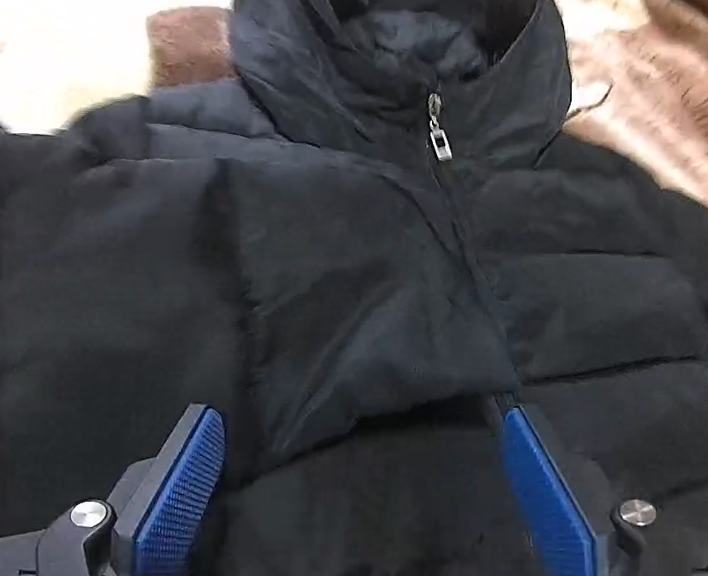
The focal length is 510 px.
**Question:** Which sits closer to the camera, the point at (204, 456) or the point at (463, 355), in this frame?
**Answer:** The point at (204, 456) is nearer the lens.

**Question:** From this vantage point, how far off is the point at (605, 459) (cm)?
**Answer:** Somewhere near 22.8 cm.

**Question:** camera to the point at (410, 326) distance pls
(Unit: cm)
**Answer:** About 21.2 cm from the camera.

**Question:** Say whether the point at (491, 37) sits closer to the lens than the point at (472, 85) does.
**Answer:** No.

**Question:** From the camera, how far is the point at (688, 384) (cm)?
**Answer:** Depth: 26.4 cm.

